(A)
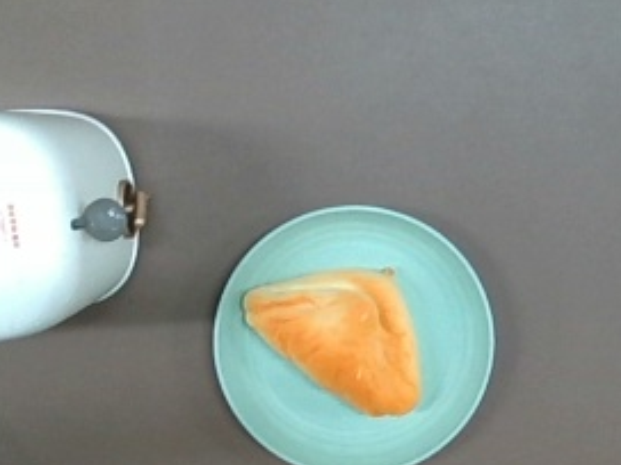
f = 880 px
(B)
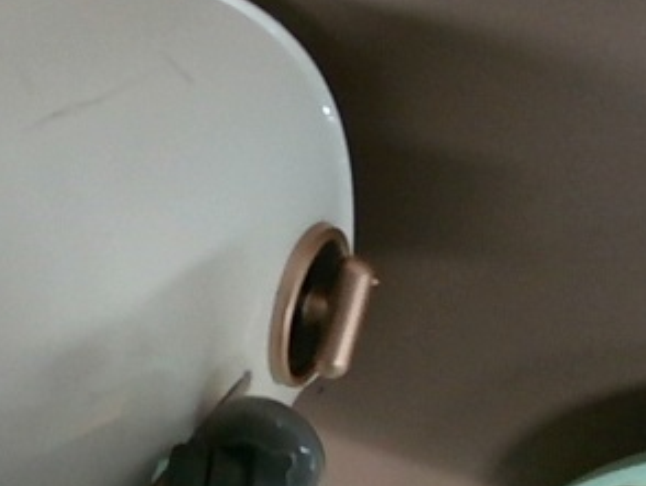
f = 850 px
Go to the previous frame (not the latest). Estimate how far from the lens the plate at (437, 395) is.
63.7 centimeters.
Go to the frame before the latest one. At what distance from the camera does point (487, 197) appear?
62.9 centimeters.
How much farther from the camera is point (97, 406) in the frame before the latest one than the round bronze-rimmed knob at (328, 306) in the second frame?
46.0 centimeters.
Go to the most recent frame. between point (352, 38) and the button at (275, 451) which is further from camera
Point (352, 38).
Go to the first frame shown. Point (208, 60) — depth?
63.0 centimeters.
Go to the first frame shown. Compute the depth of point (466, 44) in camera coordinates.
62.0 centimeters.
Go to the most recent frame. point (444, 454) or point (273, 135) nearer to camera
Point (273, 135).
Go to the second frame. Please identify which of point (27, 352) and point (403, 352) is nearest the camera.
Point (27, 352).
